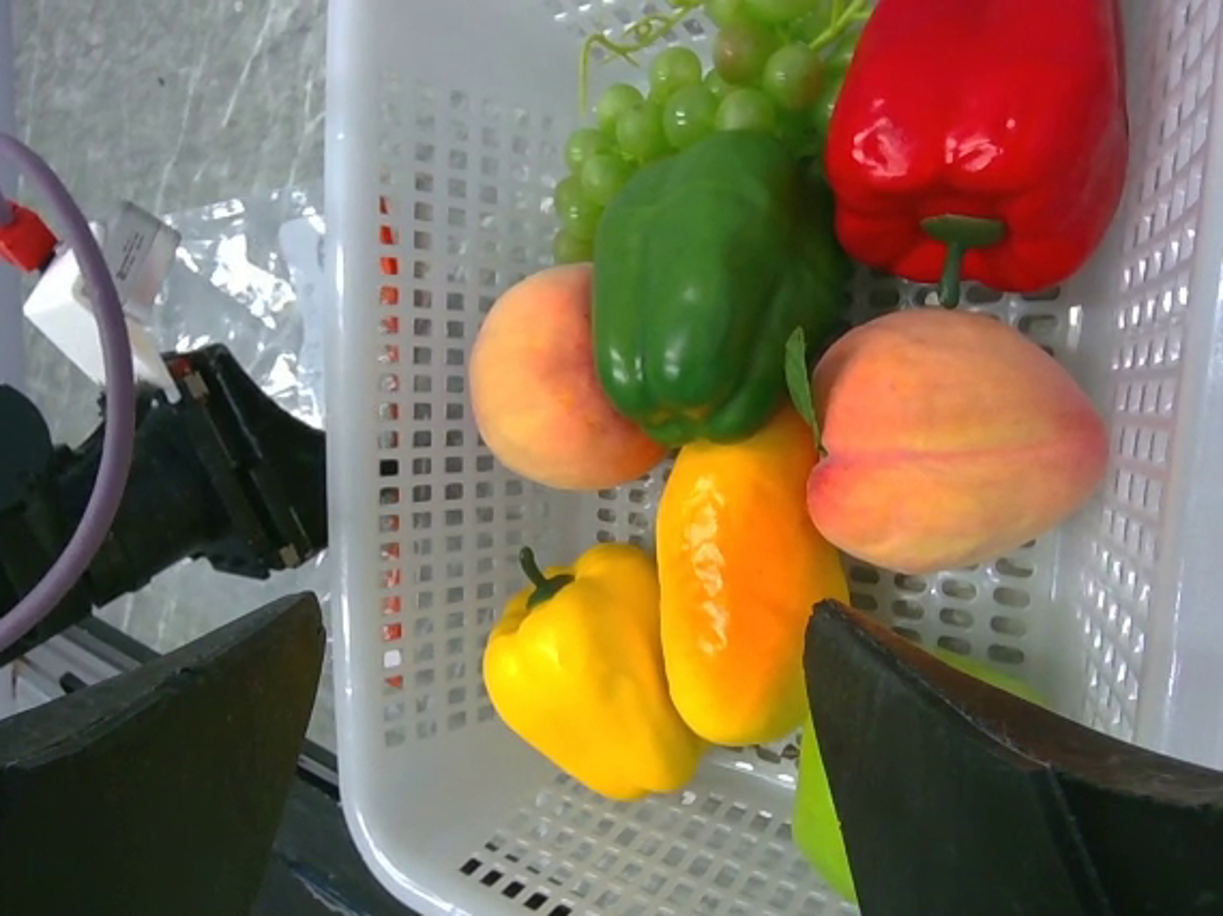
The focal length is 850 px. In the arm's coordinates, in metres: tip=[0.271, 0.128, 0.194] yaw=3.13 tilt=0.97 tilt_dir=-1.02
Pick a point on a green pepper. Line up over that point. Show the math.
Green pepper: at (721, 258)
Going straight down, the gripper lands at: (822, 541)
Error right in the image ≈ -0.021 m
Error up in the image ≈ 0.079 m
Image right, in the arm's axes = (cos(yaw), sin(yaw)) = (cos(3.13), sin(3.13)) = (-1.000, 0.012)
Image up, in the arm's axes = (-sin(yaw), cos(yaw)) = (-0.012, -1.000)
Move = error right × image right + error up × image up = -0.021 × (-1.000, 0.012) + 0.079 × (-0.012, -1.000) = (0.020, -0.079) m
Goal = tip + move = (0.271, 0.128) + (0.020, -0.079) = (0.291, 0.049) m
Distance to move = √(0.020² + (-0.079)²) = 0.081 m
Lined up already (within 0.02 m)? 0.081 ≥ 0.02, so no
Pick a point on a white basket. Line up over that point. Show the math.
White basket: at (668, 910)
Going straight down, the gripper lands at: (822, 541)
Error right in the image ≈ -0.048 m
Error up in the image ≈ -0.127 m
Image right, in the arm's axes = (cos(yaw), sin(yaw)) = (cos(3.13), sin(3.13)) = (-1.000, 0.012)
Image up, in the arm's axes = (-sin(yaw), cos(yaw)) = (-0.012, -1.000)
Move = error right × image right + error up × image up = -0.048 × (-1.000, 0.012) + (-0.127) × (-0.012, -1.000) = (0.050, 0.126) m
Goal = tip + move = (0.271, 0.128) + (0.050, 0.126) = (0.321, 0.254) m
Distance to move = √(0.050² + 0.126²) = 0.136 m
Lined up already (within 0.02 m)? 0.136 ≥ 0.02, so no
